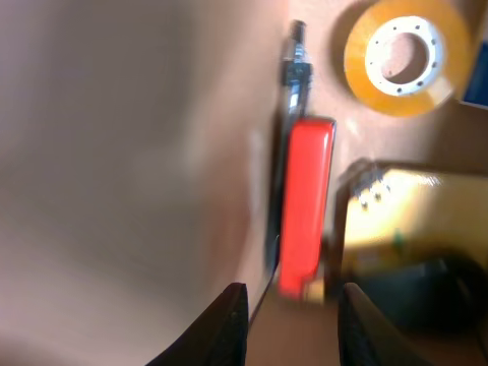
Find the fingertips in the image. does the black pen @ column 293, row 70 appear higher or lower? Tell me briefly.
The black pen @ column 293, row 70 is higher in the image.
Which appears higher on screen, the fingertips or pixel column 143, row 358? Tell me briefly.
The fingertips are higher in the picture.
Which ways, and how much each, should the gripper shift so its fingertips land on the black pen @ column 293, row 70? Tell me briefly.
Looks like 0.2 cm to the right, 4.8 cm up and 11.9 cm forward.
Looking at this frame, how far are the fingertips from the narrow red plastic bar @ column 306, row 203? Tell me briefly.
The gap is 7.6 cm.
